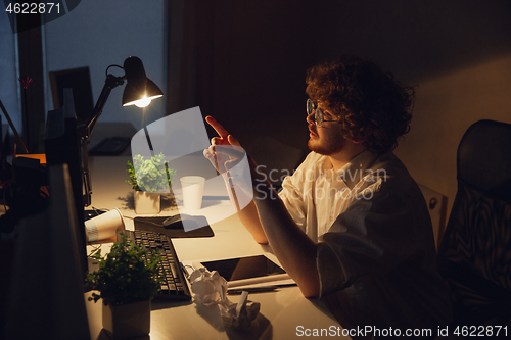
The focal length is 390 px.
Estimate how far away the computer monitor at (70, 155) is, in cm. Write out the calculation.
Edges: (66, 88), (82, 272)
True size ≈ 38.5 cm
Apparent size = √((82 − 66)² + (272 − 88)²) = 185 px
Distance = focal length × true size / apparent size = 390 × 38.5 / 185 = 81.2 cm
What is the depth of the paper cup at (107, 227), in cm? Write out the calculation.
Edges: (84, 225), (124, 225)
True size ≈ 12.1 cm
Apparent size = 124 − 84 = 40 px
Distance = focal length × true size / apparent size = 390 × 12.1 / 40 = 118.0 cm
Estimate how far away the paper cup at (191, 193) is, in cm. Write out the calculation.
Edges: (192, 175), (192, 210)
True size ≈ 14.0 cm
Apparent size = 210 − 175 = 35 px
Distance = focal length × true size / apparent size = 390 × 14.0 / 35 = 156.0 cm
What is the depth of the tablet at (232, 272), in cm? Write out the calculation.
Edges: (186, 276), (282, 268)
True size ≈ 26.7 cm
Apparent size = √((282 − 186)² + (276 − 268)²) = 96 px
Distance = focal length × true size / apparent size = 390 × 26.7 / 96 = 108.5 cm
